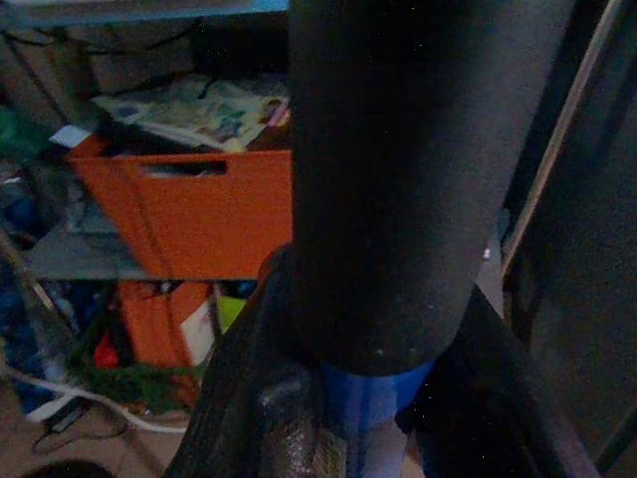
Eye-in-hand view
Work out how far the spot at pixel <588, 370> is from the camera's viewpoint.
around 511 millimetres
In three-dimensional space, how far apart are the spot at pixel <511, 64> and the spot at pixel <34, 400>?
around 1080 millimetres
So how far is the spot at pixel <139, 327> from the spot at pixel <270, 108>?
around 437 millimetres
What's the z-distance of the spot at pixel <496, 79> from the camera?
around 44 millimetres
